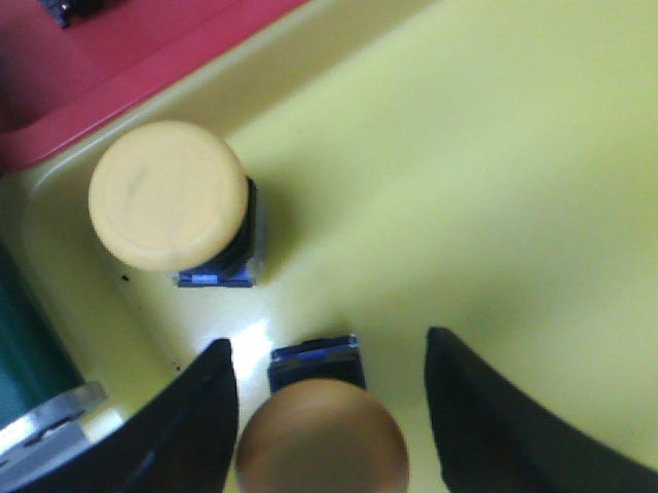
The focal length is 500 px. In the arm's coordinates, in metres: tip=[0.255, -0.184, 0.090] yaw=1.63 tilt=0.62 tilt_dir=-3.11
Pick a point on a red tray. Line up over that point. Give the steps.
Red tray: at (69, 79)
Where the gripper would land: (338, 373)
Error right in the picture: about -0.107 m
Error up in the picture: about 0.121 m
Picture right, in the arm's axes = (cos(yaw), sin(yaw)) = (cos(1.63), sin(1.63)) = (-0.059, 0.998)
Picture up, in the arm's axes = (-sin(yaw), cos(yaw)) = (-0.998, -0.059)
Move = error right * picture right + error up * picture up = -0.107 * (-0.059, 0.998) + 0.121 * (-0.998, -0.059) = (-0.114, -0.114) m
New position = tip + move = (0.255, -0.184) + (-0.114, -0.114) = (0.141, -0.298) m
Distance to move = sqrt((-0.114)^2 + (-0.114)^2) = 0.161 m
Lined up before moving (within 0.02 m)? 0.161 >= 0.02, so no
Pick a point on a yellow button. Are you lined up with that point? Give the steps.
Yellow button: at (168, 189)
Where the gripper would land: (338, 373)
Error right in the picture: about -0.041 m
Error up in the picture: about 0.046 m
Picture right, in the arm's axes = (cos(yaw), sin(yaw)) = (cos(1.63), sin(1.63)) = (-0.059, 0.998)
Picture up, in the arm's axes = (-sin(yaw), cos(yaw)) = (-0.998, -0.059)
Move = error right * picture right + error up * picture up = -0.041 * (-0.059, 0.998) + 0.046 * (-0.998, -0.059) = (-0.043, -0.044) m
New position = tip + move = (0.255, -0.184) + (-0.043, -0.044) = (0.212, -0.228) m
Distance to move = sqrt((-0.043)^2 + (-0.044)^2) = 0.062 m
Lined up (within 0.02 m)? 0.062 >= 0.02, so no
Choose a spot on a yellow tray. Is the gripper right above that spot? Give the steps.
Yellow tray: at (450, 158)
Where the gripper would land: (338, 373)
Error right in the picture: about 0.050 m
Error up in the picture: about 0.084 m
Picture right, in the arm's axes = (cos(yaw), sin(yaw)) = (cos(1.63), sin(1.63)) = (-0.059, 0.998)
Picture up, in the arm's axes = (-sin(yaw), cos(yaw)) = (-0.998, -0.059)
Move = error right * picture right + error up * picture up = 0.050 * (-0.059, 0.998) + 0.084 * (-0.998, -0.059) = (-0.087, 0.045) m
New position = tip + move = (0.255, -0.184) + (-0.087, 0.045) = (0.168, -0.139) m
Distance to move = sqrt((-0.087)^2 + 0.045^2) = 0.098 m
Lined up (within 0.02 m)? 0.098 >= 0.02, so no
